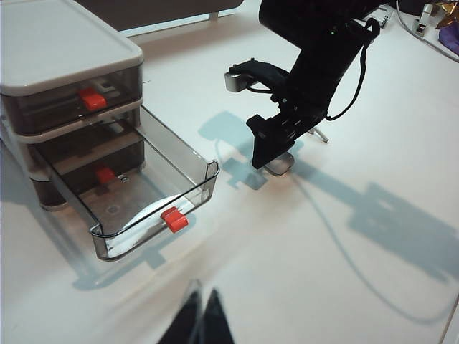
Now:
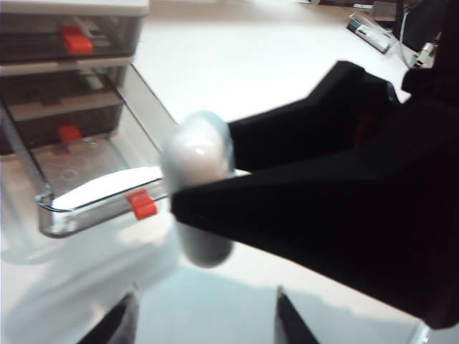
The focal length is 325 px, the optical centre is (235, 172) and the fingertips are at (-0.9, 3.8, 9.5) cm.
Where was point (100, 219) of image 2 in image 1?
[144, 238]
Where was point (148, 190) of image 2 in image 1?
[177, 206]
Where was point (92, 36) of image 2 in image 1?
[105, 89]
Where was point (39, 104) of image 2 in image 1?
[76, 157]
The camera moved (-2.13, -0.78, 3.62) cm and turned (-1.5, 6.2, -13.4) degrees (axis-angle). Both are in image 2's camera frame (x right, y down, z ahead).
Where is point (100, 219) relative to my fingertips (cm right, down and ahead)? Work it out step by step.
In image 1: (144, 238)
Lens distortion: small
With the camera's turn undone = (144, 238) rotated by (1.5, -6.2, 13.4) degrees = (93, 204)
Disparity in y = 204 - 219 = -15 px
Pixels from centre = 204 - 172 = 32 px
Depth = (focal length * move down - pixels from centre * move ahead) / disparity = (325 * (-0.78) - 32 * 3.62) / (-15) = (-253.5 - 115.84) / (-15) = -369.34 / (-15) = 24.6 cm
Right of the camera = (x - centre x) * depth / focal length = (100 - 235) * 24.6 / 325 = -10.2 cm
Down from the camera = (y - centre y) * depth / focal length = (219 - 172) * 24.6 / 325 = 3.6 cm
Offset = (right, down, depth) - fingertips = (-10.2, 3.6, 24.6) - (-0.9, 3.8, 9.5) = (-9.3, -0.2, 15.1) cm
Between the fingers? no
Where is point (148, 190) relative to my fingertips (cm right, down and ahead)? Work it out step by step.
In image 1: (177, 206)
Lens distortion: small
With the camera's turn undone = (177, 206) rotated by (1.5, -6.2, 13.4) degrees = (135, 179)
Disparity in x = 135 - 148 = -13 px
Pixels from centre = 135 - 235 = -100 px
Depth = (focal length * move right - pixels from centre * move ahead) / disparity = (325 * (-2.13) - (-100) * 3.62) / (-13) = (-692.25 - (-362)) / (-13) = -330.25 / (-13) = 25.4 cm
Right of the camera = (x - centre x) * depth / focal length = (148 - 235) * 25.4 / 325 = -6.8 cm
Down from the camera = (y - centre y) * depth / focal length = (190 - 172) * 25.4 / 325 = 1.4 cm
Offset = (right, down, depth) - fingertips = (-6.8, 1.4, 25.4) - (-0.9, 3.8, 9.5) = (-5.9, -2.4, 15.9) cm
Between the fingers? no
